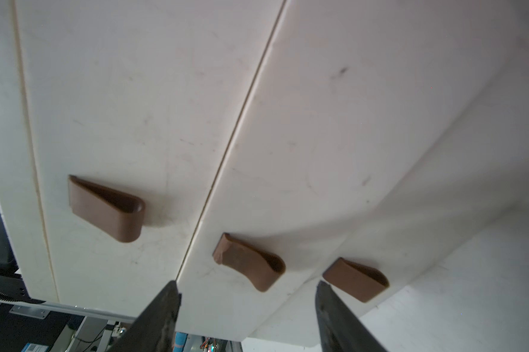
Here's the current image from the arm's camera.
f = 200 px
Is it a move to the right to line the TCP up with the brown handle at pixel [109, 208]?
nope

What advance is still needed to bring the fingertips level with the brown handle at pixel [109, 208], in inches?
approximately 0.5 in

